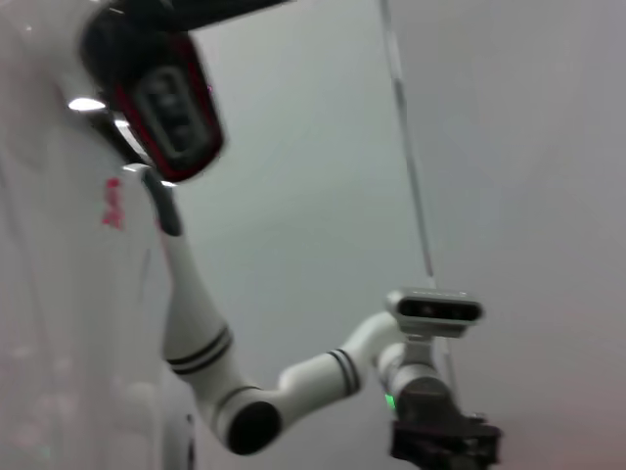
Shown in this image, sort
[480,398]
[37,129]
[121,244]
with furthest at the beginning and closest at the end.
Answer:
[480,398] > [121,244] > [37,129]

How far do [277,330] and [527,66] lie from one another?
57.4 centimetres

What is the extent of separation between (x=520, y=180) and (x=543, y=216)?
2.54 inches

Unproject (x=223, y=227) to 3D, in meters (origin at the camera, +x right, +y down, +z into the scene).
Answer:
(-0.154, -0.015, 0.949)

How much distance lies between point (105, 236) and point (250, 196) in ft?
2.15

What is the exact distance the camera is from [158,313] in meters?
0.39

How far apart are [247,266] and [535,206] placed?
44.8 cm

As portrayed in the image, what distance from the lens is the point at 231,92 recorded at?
100.2 centimetres

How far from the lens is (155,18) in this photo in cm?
27.1

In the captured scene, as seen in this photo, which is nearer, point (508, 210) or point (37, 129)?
point (37, 129)

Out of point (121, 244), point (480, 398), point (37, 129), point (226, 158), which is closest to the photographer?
point (37, 129)

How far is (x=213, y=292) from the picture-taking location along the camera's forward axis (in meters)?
0.92

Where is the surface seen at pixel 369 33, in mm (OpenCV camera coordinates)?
(83, -339, 993)

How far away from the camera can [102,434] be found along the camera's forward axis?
284mm

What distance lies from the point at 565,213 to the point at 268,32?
568mm

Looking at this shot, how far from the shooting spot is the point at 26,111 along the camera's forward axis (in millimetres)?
249

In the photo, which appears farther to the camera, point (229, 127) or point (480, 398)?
point (229, 127)

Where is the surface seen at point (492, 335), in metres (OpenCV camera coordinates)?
(0.249, 0.141, 0.858)

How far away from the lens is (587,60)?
0.94 m

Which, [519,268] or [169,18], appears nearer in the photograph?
[169,18]

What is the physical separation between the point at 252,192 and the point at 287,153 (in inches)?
3.35

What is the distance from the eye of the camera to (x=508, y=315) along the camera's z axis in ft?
2.83

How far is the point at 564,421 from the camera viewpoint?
2.696 feet
